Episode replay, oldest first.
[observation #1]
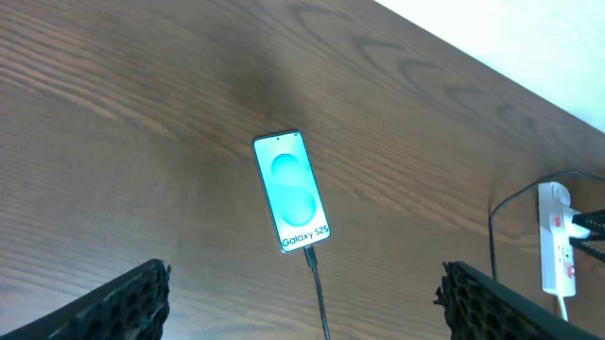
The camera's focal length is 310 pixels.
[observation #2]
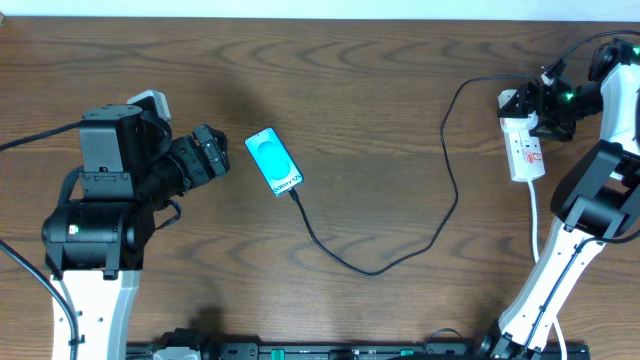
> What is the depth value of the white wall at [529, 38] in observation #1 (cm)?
54.6 cm
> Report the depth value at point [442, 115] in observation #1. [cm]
53.8 cm
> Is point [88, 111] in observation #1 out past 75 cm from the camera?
no
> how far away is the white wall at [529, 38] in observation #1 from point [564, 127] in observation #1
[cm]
27.3 cm
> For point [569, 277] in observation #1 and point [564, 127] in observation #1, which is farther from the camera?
point [564, 127] in observation #1
